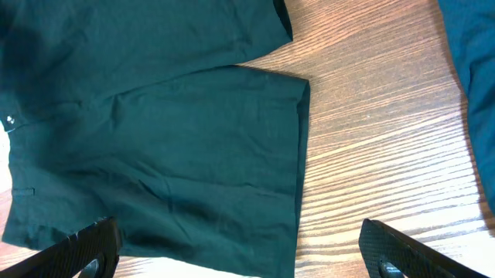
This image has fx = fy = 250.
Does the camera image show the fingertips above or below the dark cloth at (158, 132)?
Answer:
below
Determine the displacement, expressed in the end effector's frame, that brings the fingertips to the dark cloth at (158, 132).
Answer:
12.6 cm left / 7.2 cm down / 26.0 cm forward
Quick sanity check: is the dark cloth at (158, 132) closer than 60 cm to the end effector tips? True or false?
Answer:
true
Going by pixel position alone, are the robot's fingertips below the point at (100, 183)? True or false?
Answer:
true
